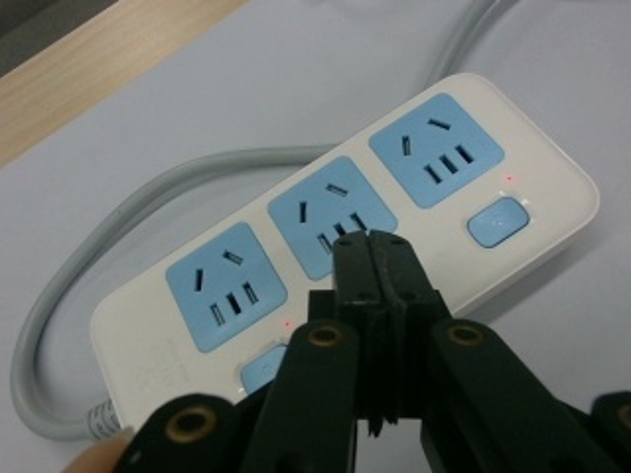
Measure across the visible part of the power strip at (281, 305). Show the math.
Actual size ~ 16.4 cm
Edge pixels: (116, 410), (546, 138)
Size in pixels = sqrt((546 - 116)**2 + (410 - 138)**2) = 509 px
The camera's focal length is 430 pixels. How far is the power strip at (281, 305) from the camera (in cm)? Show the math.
Distance = focal length * actual size / size in pixels = 430 * 16.4 / 509 = 13.9 cm
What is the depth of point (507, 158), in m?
0.140
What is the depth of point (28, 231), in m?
0.205
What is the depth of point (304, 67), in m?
0.210
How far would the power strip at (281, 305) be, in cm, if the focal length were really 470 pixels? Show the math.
Distance = focal length * actual size / size in pixels = 470 * 16.4 / 509 = 15.1 cm
